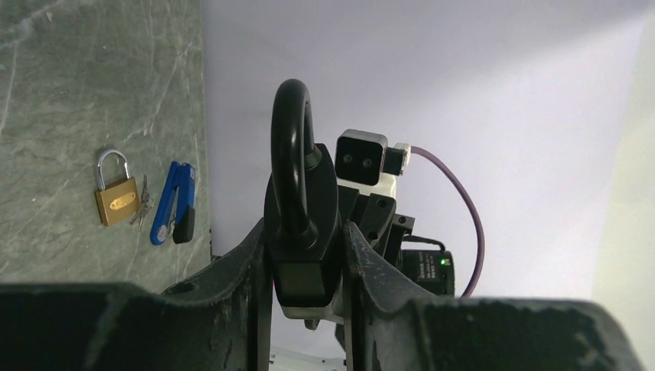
### What's the real length of the padlock, longest dimension?
About 0.100 m.

### Let's figure out how wide the padlock is.
About 0.053 m.

